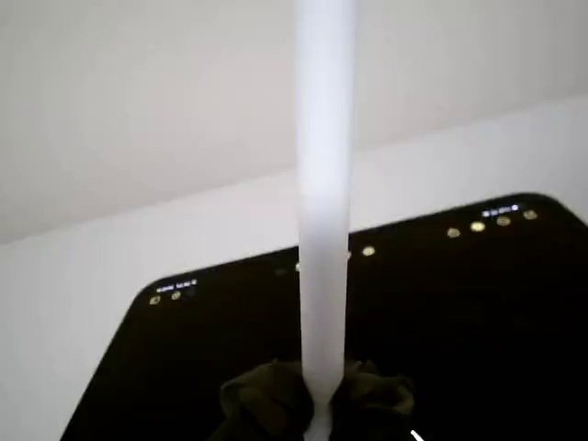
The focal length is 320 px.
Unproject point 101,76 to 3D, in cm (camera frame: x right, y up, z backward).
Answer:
(-15.6, 15.4, -29.9)

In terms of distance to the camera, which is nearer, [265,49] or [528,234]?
[528,234]

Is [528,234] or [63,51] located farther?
[63,51]

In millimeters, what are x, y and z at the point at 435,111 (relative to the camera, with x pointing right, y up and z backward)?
(147, 115, -283)

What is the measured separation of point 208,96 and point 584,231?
0.286 m

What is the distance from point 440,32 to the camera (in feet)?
0.835

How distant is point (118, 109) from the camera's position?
0.315 meters

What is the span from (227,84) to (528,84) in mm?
257

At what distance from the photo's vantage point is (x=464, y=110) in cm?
27.9

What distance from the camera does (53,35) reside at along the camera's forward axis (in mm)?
283

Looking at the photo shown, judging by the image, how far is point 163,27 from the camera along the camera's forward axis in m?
0.272

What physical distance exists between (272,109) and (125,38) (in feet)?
0.464

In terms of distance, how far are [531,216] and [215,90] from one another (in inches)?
10.22

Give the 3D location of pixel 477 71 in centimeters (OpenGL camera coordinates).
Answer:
(17.4, 14.1, -26.5)

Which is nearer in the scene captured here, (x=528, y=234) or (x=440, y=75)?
(x=528, y=234)

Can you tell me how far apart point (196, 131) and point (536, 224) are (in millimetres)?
280

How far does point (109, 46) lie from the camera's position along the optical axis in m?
0.285

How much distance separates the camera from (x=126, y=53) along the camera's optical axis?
28.7 centimetres

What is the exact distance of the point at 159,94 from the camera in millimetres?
303

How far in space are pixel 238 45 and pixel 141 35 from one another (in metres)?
0.085

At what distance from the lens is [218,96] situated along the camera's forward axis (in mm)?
299
